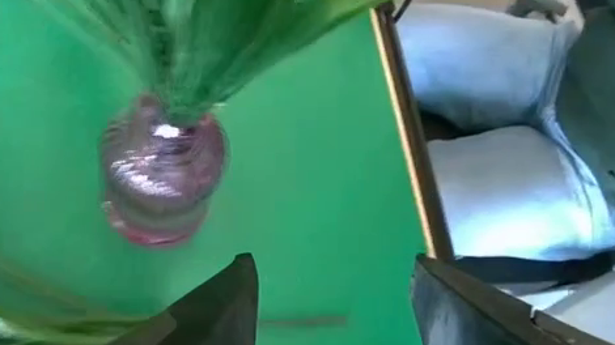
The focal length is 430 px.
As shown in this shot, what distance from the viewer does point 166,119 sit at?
17.1 centimetres

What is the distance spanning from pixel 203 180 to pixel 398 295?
0.186 meters

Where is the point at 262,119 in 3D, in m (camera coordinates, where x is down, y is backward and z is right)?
(-0.040, -0.329, -0.035)

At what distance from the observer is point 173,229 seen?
0.237 meters

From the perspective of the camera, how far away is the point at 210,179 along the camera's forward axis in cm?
20.4

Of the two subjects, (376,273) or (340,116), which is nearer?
(376,273)

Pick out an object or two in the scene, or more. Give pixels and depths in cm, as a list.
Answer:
- pink vase (160, 175): 18.9 cm

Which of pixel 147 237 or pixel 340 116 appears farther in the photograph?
pixel 340 116

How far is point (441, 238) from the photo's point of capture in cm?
34.9

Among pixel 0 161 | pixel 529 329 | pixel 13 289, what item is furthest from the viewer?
pixel 0 161

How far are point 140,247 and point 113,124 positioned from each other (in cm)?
9.7

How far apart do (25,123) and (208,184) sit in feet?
0.481

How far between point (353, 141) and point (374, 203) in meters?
0.055

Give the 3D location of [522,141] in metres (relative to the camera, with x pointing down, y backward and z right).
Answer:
(-0.038, -0.533, 0.267)

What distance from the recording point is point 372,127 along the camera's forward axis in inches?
14.49

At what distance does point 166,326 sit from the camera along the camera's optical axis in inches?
2.58

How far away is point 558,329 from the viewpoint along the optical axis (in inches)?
2.60

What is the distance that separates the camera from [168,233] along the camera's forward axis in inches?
9.43
